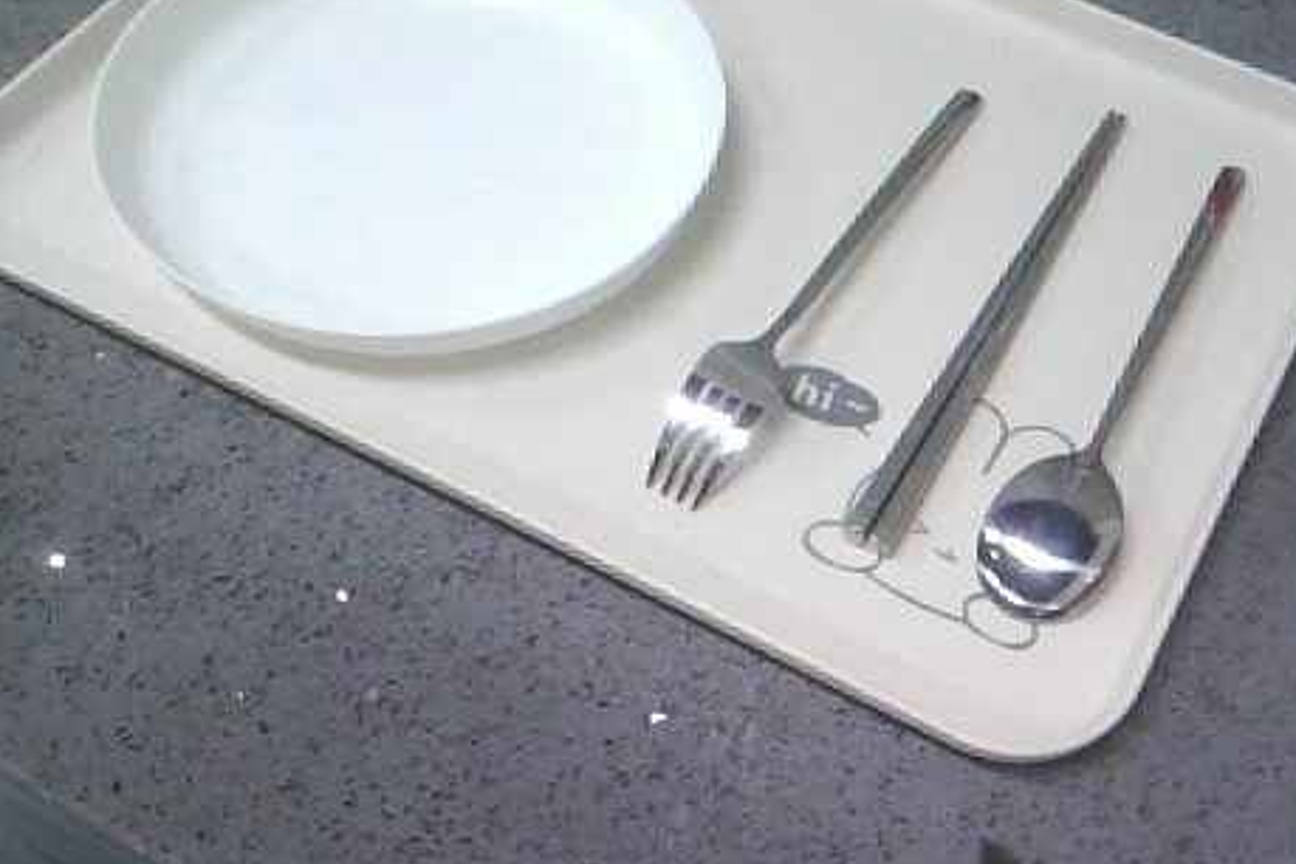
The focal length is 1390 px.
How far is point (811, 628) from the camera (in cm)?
36.0
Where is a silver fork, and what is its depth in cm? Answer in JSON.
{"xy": [729, 391], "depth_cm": 37.8}
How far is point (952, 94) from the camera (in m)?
0.459
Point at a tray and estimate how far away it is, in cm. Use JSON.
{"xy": [535, 433], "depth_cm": 38.2}
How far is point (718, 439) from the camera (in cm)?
37.9
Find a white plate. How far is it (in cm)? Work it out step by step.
Position in the image: (371, 159)
Endpoints: (97, 160), (712, 160)
Span in the image = 712 - 97 = 615 px
Real span: about 17.6 cm
Depth = focal length * real span / span in the image = 1390 * 17.6 / 615 = 39.8 cm
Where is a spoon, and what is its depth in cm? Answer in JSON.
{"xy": [1048, 540], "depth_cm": 36.9}
